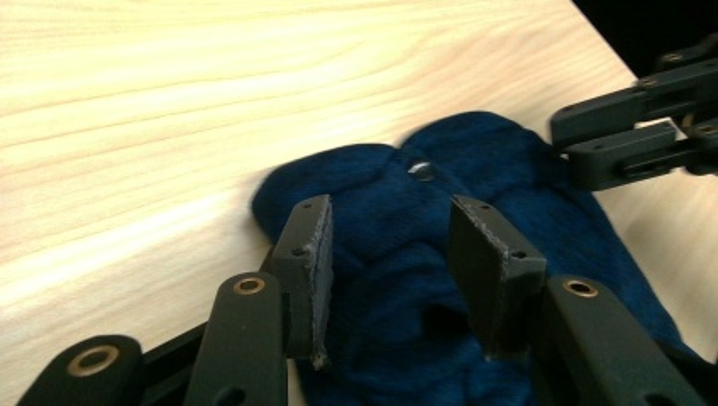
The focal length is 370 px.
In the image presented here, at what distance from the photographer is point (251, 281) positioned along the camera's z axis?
69mm

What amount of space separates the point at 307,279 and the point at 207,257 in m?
0.079

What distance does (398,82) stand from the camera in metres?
0.219

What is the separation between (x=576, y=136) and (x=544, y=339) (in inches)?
5.90

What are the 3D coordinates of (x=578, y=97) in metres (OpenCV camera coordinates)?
(0.180, -0.087, 0.299)

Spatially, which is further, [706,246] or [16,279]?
[706,246]

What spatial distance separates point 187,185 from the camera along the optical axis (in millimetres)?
144

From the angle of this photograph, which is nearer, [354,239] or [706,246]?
[354,239]

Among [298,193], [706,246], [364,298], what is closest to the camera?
[364,298]

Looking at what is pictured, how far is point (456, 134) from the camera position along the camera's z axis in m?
0.196

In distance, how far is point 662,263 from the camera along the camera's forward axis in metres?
0.248

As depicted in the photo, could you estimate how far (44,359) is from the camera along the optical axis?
0.107m

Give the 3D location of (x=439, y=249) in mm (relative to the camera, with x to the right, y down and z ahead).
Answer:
(29, 17, 132)

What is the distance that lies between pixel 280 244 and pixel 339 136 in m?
0.115

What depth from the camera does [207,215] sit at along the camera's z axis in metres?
0.142

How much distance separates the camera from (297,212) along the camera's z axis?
3.63 inches

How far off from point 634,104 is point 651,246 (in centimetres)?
12.9

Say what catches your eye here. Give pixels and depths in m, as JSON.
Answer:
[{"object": "blue fabric", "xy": [373, 170], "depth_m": 0.152}]
